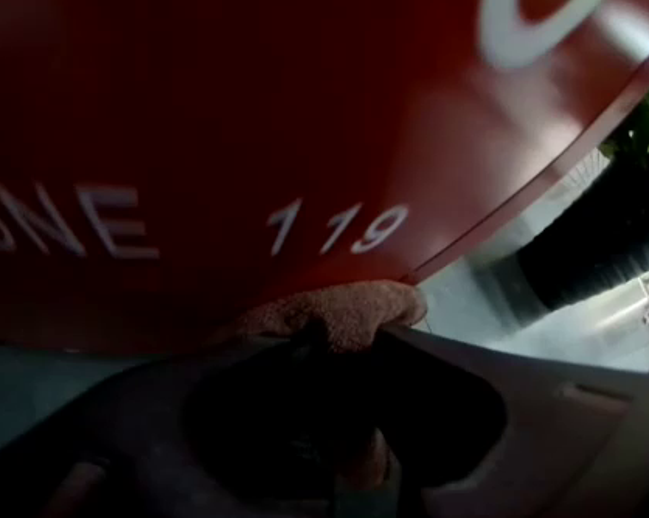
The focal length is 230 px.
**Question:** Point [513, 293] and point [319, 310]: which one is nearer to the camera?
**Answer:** Point [319, 310] is nearer.

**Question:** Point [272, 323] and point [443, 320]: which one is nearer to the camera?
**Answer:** Point [272, 323] is nearer.

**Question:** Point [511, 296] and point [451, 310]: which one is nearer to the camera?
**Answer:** Point [451, 310] is nearer.

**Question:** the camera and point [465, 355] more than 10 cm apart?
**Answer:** no

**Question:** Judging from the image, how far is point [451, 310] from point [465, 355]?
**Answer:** 24.2 cm

